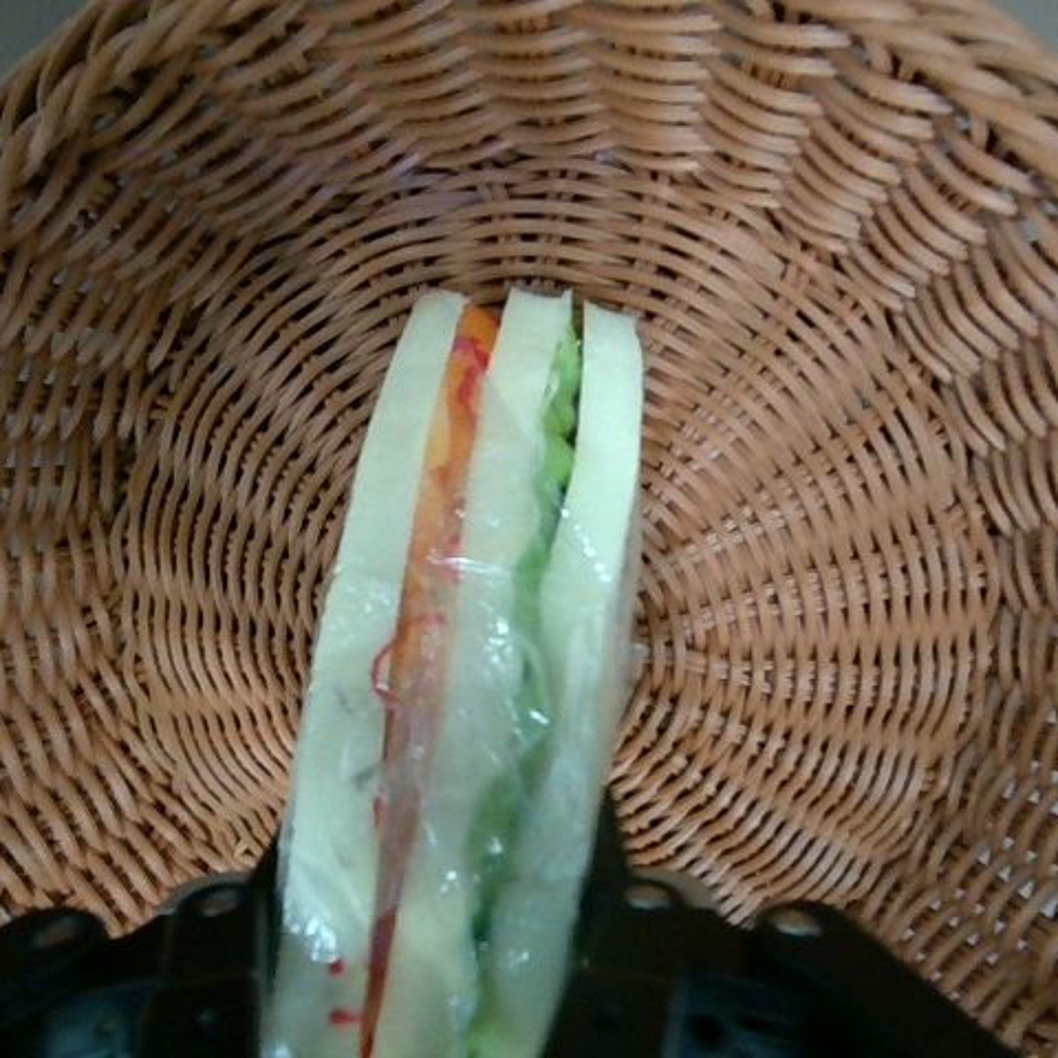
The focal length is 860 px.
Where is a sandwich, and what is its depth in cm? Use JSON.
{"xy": [481, 664], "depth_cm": 13.6}
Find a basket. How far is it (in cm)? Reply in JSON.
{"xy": [898, 439], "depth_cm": 18.8}
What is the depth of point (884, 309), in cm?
18.4
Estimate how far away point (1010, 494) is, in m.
0.18
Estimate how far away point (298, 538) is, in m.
0.21
